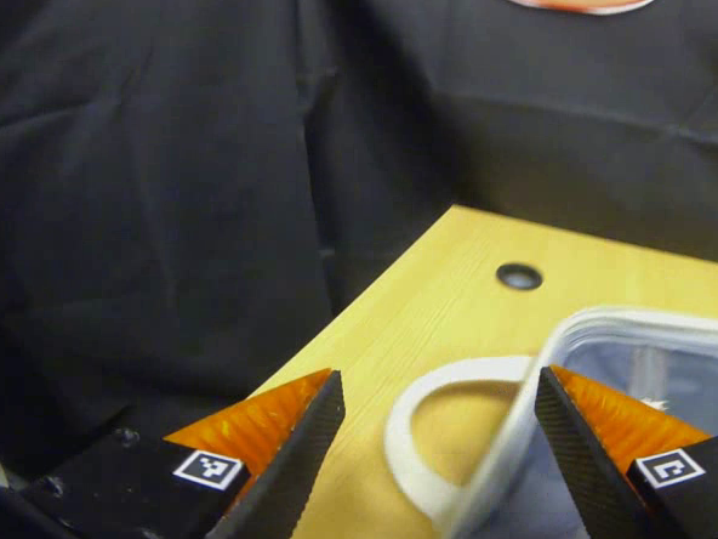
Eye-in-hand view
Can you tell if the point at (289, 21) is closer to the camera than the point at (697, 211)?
no

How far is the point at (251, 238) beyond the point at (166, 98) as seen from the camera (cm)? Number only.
14.1

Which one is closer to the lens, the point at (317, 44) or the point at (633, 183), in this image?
point at (633, 183)

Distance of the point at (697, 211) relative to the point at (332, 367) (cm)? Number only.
45.6

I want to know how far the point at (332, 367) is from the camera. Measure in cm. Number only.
27.3

